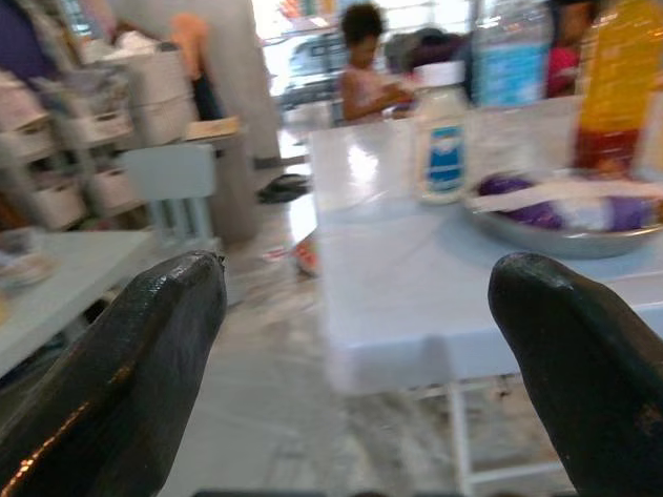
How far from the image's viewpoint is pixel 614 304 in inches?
2.73

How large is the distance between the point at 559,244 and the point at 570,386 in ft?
0.93

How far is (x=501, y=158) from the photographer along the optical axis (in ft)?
1.46

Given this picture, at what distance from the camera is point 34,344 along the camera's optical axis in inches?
33.72

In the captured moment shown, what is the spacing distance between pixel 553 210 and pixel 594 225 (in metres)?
0.03

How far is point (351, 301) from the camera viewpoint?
0.32 metres

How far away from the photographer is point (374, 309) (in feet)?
1.01

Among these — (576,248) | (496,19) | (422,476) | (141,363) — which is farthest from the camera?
(422,476)

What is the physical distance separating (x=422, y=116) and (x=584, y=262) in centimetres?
20.5

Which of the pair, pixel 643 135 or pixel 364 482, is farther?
pixel 364 482

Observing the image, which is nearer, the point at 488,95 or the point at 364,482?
the point at 488,95

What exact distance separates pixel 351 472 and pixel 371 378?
0.79 meters

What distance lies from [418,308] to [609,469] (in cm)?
23.9

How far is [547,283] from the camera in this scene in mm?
79

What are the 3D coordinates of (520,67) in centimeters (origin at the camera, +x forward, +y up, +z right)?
(40.7, 17.5, 18.3)

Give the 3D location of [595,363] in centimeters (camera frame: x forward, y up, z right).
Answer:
(6.6, -1.8, 4.1)

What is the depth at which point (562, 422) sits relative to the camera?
75 millimetres

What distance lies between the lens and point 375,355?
27.7cm

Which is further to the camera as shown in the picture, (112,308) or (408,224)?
(408,224)

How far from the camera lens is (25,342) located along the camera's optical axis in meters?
0.84

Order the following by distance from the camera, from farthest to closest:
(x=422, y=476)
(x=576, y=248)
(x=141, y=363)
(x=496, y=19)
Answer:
(x=422, y=476) > (x=496, y=19) > (x=576, y=248) > (x=141, y=363)

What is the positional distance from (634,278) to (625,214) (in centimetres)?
6.1

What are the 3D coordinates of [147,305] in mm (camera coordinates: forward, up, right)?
(68, -9, -30)
